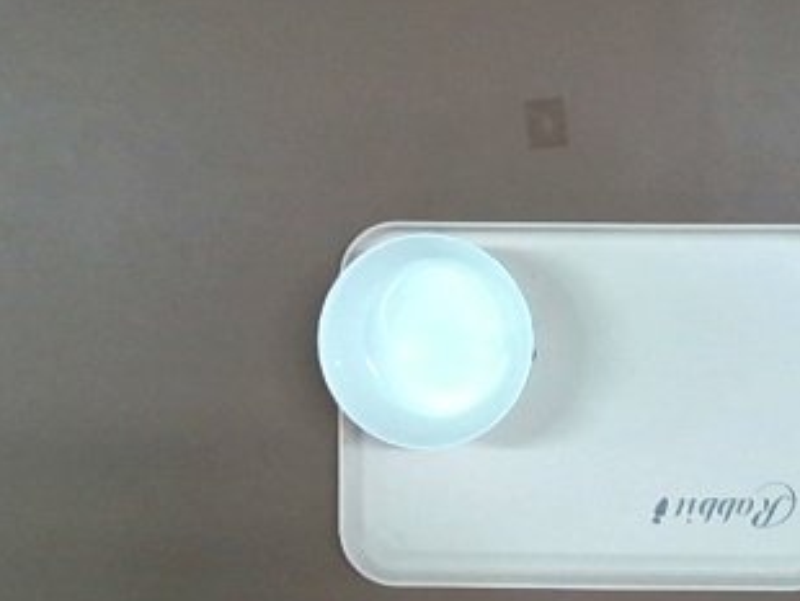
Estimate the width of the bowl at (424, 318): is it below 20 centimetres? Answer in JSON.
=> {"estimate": true}
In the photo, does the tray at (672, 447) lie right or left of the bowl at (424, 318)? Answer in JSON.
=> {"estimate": "right"}
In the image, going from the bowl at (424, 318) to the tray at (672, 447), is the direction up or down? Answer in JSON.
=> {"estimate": "down"}
